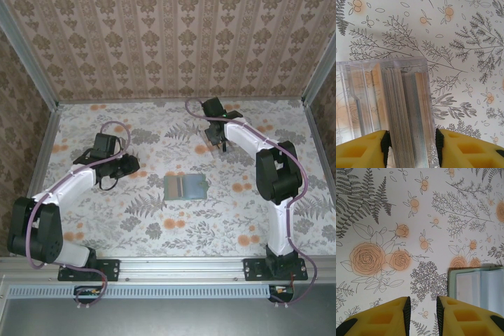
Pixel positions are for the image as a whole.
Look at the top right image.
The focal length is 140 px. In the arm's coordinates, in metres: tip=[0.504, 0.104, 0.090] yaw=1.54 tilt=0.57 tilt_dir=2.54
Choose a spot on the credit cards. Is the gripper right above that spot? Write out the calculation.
Credit cards: pixel (403, 112)
Going straight down, the gripper lands at: (407, 130)
Offset right in the image ≈ -0.002 m
Offset up in the image ≈ 0.015 m
Image right, in the arm's axes = (cos(yaw), sin(yaw)) = (cos(1.54), sin(1.54)) = (0.031, 1.000)
Image up, in the arm's axes = (-sin(yaw), cos(yaw)) = (-1.000, 0.031)
Move = offset right · image right + offset up · image up = -0.002 · (0.031, 1.000) + 0.015 · (-1.000, 0.031) = (-0.015, -0.002) m
Target = tip + move = (0.504, 0.104) + (-0.015, -0.002) = (0.489, 0.102) m
Length of the move = √((-0.015)² + (-0.002)²) = 0.015 m
Lined up (within 0.02 m)? 0.015 < 0.02, so yes
